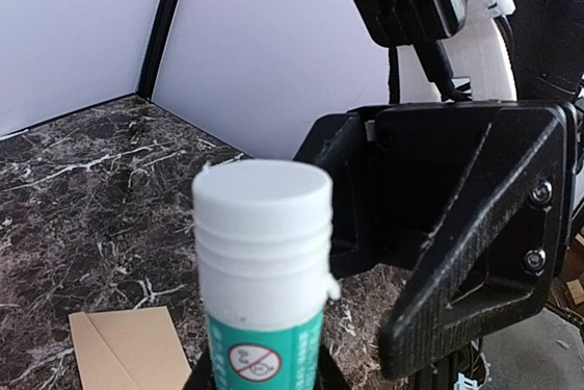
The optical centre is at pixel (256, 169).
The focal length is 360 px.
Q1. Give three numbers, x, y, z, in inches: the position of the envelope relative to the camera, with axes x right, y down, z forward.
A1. (-4.7, 7.4, 11.5)

